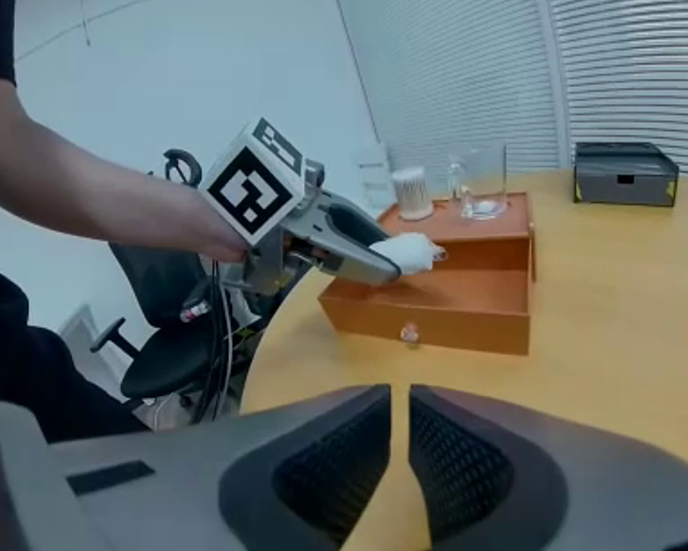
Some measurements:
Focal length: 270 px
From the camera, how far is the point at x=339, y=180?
about 177.3 centimetres

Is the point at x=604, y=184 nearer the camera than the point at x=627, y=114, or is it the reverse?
the point at x=604, y=184

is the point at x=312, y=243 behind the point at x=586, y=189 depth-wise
nope

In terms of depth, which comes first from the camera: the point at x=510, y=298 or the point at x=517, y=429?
the point at x=517, y=429

